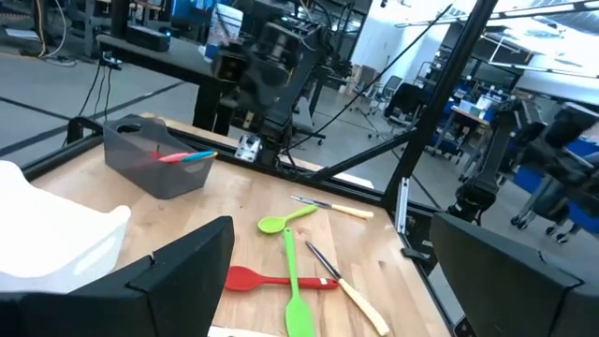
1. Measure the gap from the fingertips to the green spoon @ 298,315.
350 mm
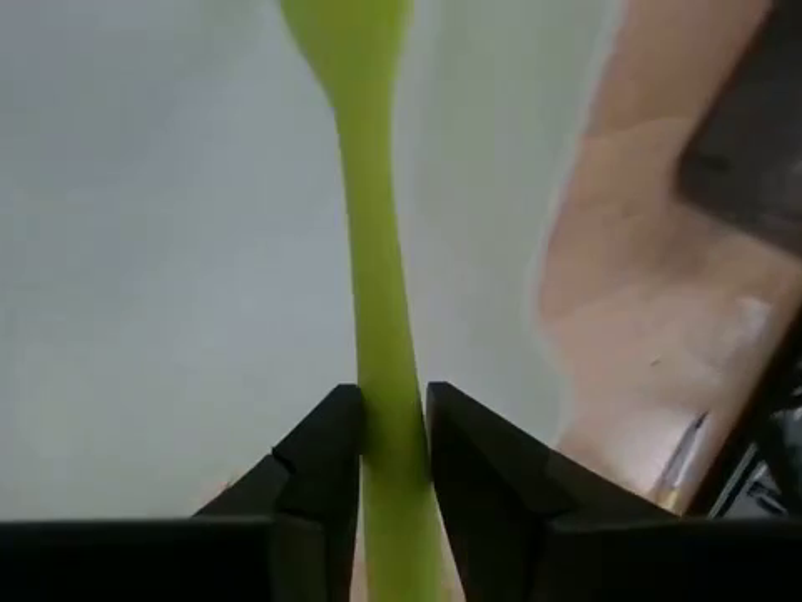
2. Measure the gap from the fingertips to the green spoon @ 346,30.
85 mm
